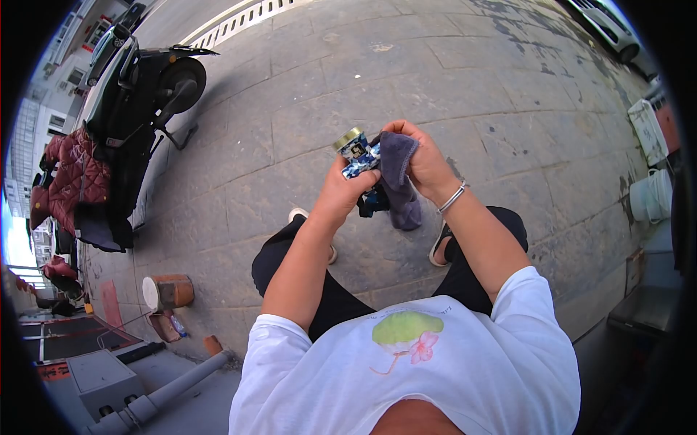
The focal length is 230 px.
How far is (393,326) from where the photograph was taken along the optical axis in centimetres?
29.9

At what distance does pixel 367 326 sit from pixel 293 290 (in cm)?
12.6

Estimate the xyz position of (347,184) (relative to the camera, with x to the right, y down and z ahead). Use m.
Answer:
(0.001, -0.044, 0.290)

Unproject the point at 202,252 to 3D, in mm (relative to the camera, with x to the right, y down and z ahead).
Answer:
(-731, 173, 956)

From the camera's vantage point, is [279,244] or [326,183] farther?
[279,244]

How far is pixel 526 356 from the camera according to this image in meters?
0.138

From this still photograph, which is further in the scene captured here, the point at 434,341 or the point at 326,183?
the point at 326,183

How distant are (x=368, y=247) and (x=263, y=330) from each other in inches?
22.43

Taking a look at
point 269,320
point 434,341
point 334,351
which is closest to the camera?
point 434,341

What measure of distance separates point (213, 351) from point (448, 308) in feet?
3.480

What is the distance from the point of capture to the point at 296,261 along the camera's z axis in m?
0.308

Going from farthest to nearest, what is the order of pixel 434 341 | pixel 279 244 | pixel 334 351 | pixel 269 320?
1. pixel 279 244
2. pixel 269 320
3. pixel 334 351
4. pixel 434 341

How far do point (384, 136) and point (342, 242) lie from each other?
59.5 centimetres

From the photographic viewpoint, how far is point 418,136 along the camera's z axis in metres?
0.280

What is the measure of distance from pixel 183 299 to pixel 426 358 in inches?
45.22

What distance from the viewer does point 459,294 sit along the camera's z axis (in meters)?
0.383

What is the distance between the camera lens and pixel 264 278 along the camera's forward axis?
16.01 inches

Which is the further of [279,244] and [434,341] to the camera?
[279,244]

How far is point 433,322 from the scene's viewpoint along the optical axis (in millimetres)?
279

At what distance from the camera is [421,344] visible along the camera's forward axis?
248 millimetres

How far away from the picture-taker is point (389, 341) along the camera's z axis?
0.272 meters

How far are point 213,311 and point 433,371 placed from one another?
1.079 metres

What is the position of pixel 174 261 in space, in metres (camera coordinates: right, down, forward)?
(-0.956, 0.237, 0.955)
